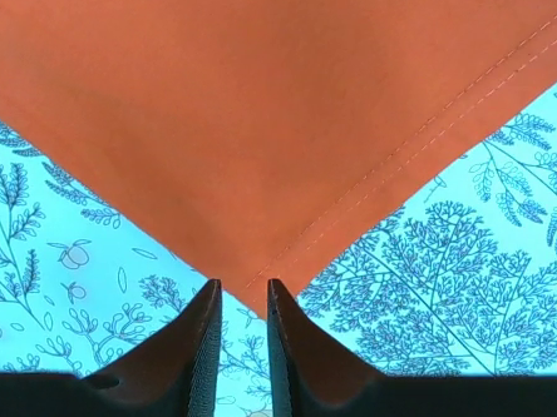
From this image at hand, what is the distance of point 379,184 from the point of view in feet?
0.604

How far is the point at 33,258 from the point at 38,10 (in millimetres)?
105

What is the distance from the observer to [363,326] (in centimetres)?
22.1

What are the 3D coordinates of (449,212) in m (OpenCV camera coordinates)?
(0.066, 0.002, 0.193)

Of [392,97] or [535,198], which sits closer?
[392,97]

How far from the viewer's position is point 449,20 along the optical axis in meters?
0.159

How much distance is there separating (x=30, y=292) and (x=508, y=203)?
0.206 metres

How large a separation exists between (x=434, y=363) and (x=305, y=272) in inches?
3.28

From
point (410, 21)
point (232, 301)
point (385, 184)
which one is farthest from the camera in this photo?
point (232, 301)

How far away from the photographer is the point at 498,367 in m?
0.231

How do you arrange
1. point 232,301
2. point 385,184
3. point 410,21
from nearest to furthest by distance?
point 410,21 < point 385,184 < point 232,301

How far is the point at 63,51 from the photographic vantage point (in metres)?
0.162

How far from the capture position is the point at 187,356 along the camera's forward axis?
8.6 centimetres

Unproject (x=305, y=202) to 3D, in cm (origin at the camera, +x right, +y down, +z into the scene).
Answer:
(1.0, -0.2, 18.8)

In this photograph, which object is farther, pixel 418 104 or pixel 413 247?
pixel 413 247

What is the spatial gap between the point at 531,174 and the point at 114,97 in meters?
0.152

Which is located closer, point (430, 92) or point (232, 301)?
point (430, 92)

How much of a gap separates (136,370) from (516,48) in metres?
0.152

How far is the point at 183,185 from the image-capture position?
184mm

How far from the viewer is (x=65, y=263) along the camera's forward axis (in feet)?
0.686

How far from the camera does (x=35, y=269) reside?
21.1 cm

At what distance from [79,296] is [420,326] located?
0.154 m

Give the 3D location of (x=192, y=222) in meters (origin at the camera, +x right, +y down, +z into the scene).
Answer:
(-0.034, 0.005, 0.192)
